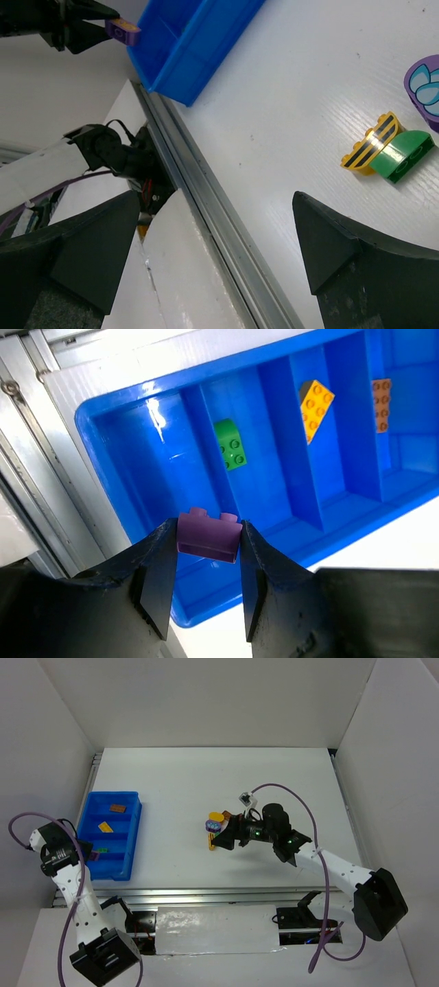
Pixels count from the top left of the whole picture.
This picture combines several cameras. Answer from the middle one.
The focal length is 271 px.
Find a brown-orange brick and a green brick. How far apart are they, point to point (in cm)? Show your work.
Brown-orange brick: at (381, 403), depth ≈ 31.8 cm
Green brick: at (232, 444), depth ≈ 25.8 cm
Offset across the image ≈ 19.1 cm
Depth offset = 31.8 - 25.8 = 6.0 cm
Distance = √(offset across the image² + depth offset²) = √(19.1² + 6.0²) = 20.0 cm
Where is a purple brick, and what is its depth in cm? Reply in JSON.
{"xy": [208, 535], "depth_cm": 13.5}
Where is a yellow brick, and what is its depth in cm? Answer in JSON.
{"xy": [316, 403], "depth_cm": 27.8}
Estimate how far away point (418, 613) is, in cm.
3.0
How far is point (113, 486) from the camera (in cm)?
17.8
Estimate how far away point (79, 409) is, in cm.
16.0
